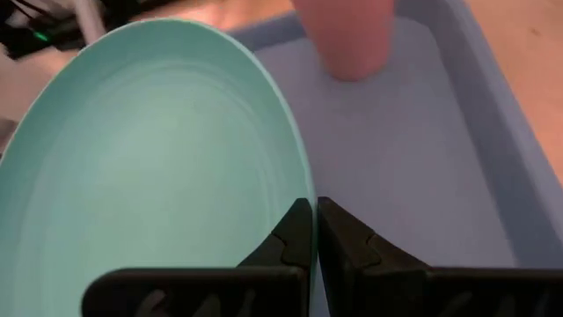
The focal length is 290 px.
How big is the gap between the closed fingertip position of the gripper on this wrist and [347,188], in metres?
0.076

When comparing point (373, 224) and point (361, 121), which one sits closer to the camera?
point (373, 224)

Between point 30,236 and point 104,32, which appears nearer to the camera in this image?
point 30,236

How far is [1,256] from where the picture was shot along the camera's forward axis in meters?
0.160

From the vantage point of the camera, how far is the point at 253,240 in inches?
5.05

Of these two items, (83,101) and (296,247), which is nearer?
(296,247)

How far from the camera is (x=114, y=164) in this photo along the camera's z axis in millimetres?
169

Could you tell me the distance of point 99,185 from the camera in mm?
169

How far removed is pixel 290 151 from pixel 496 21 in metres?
0.195

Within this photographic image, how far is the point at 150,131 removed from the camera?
0.164 meters

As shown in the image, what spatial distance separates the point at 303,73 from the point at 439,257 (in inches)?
6.63

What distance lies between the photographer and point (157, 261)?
0.147 metres

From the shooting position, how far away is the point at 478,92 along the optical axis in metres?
0.168

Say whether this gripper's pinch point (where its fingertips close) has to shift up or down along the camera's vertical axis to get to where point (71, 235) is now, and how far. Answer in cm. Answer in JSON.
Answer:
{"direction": "down", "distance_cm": 2.6}

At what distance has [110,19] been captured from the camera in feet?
1.343

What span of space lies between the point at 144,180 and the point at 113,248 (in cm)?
4.1

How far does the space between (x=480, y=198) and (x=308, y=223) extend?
120 millimetres

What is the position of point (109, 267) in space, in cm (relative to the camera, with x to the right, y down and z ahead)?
(-9.5, 5.9, 15.4)

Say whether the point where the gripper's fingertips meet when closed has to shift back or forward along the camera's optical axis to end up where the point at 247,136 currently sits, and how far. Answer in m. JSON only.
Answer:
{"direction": "forward", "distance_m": 0.027}

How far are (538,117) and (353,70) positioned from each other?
0.374ft

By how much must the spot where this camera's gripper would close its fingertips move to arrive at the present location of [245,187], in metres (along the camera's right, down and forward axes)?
(-0.028, -0.006, 0.026)

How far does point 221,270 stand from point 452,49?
221mm

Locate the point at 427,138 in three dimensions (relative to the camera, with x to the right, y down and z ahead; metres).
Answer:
(0.090, -0.013, 0.177)

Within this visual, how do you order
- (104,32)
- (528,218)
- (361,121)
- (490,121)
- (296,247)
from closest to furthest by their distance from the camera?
(296,247) < (528,218) < (490,121) < (361,121) < (104,32)

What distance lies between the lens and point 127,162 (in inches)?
6.56

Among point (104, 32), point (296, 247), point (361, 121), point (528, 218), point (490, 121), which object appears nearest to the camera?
point (296, 247)

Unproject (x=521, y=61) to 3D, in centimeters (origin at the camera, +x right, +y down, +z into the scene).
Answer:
(15.3, -6.3, 18.1)
